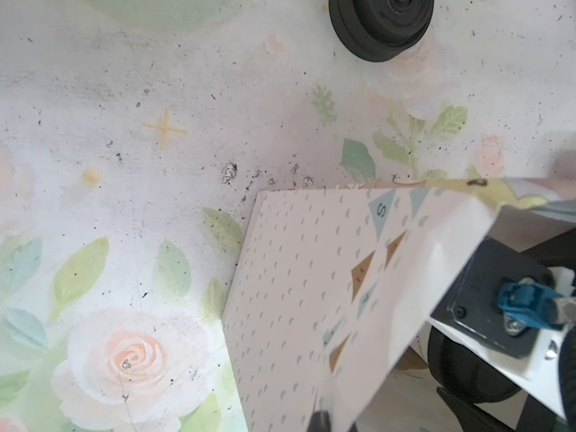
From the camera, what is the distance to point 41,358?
297 mm

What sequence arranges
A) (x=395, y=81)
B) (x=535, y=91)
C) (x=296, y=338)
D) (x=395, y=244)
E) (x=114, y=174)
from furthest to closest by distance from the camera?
(x=535, y=91)
(x=395, y=81)
(x=114, y=174)
(x=296, y=338)
(x=395, y=244)

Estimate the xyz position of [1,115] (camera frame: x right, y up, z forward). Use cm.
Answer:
(-19.8, 6.5, 29.0)

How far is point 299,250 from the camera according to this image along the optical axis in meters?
0.177

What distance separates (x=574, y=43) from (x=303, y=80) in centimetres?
35.6

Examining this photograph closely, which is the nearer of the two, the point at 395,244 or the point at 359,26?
the point at 395,244

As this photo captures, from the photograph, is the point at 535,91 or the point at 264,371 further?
the point at 535,91

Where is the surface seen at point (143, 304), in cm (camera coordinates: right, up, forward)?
(-11.2, -6.6, 31.2)

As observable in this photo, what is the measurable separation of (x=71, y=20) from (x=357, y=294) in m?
0.304

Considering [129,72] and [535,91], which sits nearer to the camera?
[129,72]

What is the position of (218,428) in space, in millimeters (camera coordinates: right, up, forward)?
(-58, -171, 327)

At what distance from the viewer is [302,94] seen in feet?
1.119

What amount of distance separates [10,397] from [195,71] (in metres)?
0.265

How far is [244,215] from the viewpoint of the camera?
1.083 feet

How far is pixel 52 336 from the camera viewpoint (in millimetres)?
298

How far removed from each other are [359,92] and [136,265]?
0.242 metres

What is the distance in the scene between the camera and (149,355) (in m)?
0.314

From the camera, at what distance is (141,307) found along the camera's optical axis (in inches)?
12.29

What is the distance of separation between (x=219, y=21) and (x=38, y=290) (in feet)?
0.785

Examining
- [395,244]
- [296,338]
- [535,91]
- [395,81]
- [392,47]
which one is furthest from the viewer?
[535,91]

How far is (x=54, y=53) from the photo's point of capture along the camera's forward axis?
298 mm

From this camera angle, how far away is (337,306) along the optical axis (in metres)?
0.118

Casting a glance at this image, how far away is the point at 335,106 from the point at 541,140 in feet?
0.860
